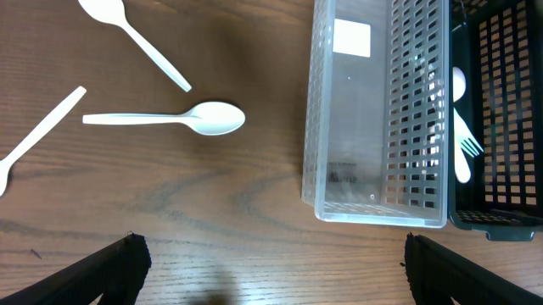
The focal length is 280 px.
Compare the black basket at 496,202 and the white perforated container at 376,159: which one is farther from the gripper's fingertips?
black basket

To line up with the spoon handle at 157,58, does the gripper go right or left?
left

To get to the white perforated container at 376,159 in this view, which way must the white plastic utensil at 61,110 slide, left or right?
right

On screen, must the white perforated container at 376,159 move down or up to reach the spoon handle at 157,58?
up

